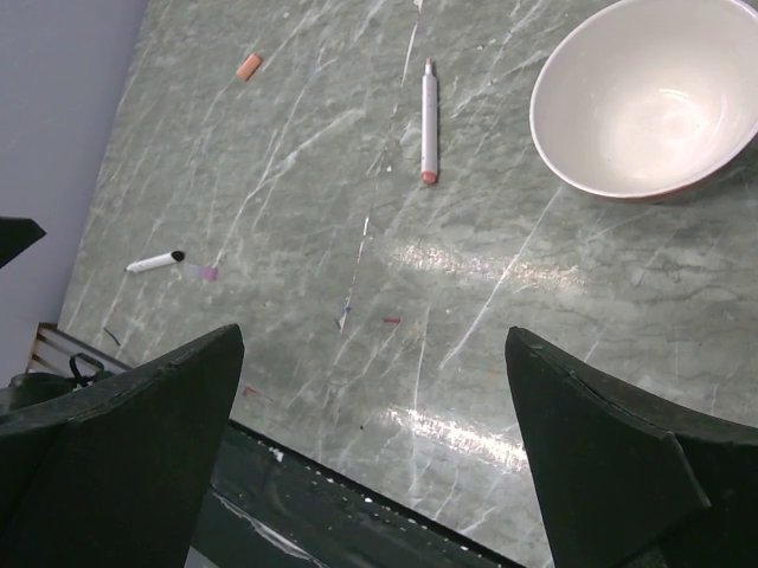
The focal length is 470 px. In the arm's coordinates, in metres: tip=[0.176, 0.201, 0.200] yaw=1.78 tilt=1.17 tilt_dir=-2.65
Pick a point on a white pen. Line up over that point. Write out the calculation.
White pen: pixel (430, 82)
Where the gripper would land: (541, 362)
Offset right in the image ≈ -0.074 m
Offset up in the image ≈ 0.231 m
Image right, in the arm's axes = (cos(yaw), sin(yaw)) = (cos(1.78), sin(1.78)) = (-0.208, 0.978)
Image up, in the arm's axes = (-sin(yaw), cos(yaw)) = (-0.978, -0.208)
Move = offset right × image right + offset up × image up = -0.074 × (-0.208, 0.978) + 0.231 × (-0.978, -0.208) = (-0.211, -0.120) m
New position = tip + move = (0.176, 0.201) + (-0.211, -0.120) = (-0.035, 0.081) m
Length of the move = √((-0.211)² + (-0.120)²) = 0.243 m
Lined up before the move (within 0.02 m)? 0.243 ≥ 0.02, so no
